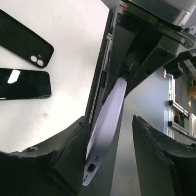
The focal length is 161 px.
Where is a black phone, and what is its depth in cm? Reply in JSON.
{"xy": [15, 83], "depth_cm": 36.4}
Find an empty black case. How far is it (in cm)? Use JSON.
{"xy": [17, 36], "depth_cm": 38.8}
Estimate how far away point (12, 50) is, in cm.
37.3
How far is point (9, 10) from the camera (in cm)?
39.0
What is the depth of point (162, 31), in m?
0.148
